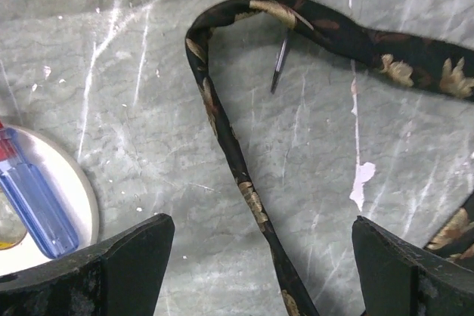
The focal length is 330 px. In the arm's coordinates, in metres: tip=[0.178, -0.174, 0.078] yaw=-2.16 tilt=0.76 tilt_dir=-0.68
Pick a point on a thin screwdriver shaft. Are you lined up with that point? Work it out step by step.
Thin screwdriver shaft: at (285, 44)
Where the gripper would land if lowered straight down: (257, 200)
Offset right in the image ~ 0.018 m
Offset up in the image ~ 0.096 m
Image right, in the arm's axes = (cos(yaw), sin(yaw)) = (cos(-2.16), sin(-2.16)) = (-0.556, -0.831)
Image up, in the arm's axes = (-sin(yaw), cos(yaw)) = (0.831, -0.556)
Move = offset right * image right + offset up * image up = 0.018 * (-0.556, -0.831) + 0.096 * (0.831, -0.556) = (0.070, -0.068) m
New position = tip + move = (0.178, -0.174) + (0.070, -0.068) = (0.248, -0.242) m
Distance to move = sqrt(0.070**2 + (-0.068)**2) = 0.098 m
Lined up (within 0.02 m)? 0.098 >= 0.02, so no
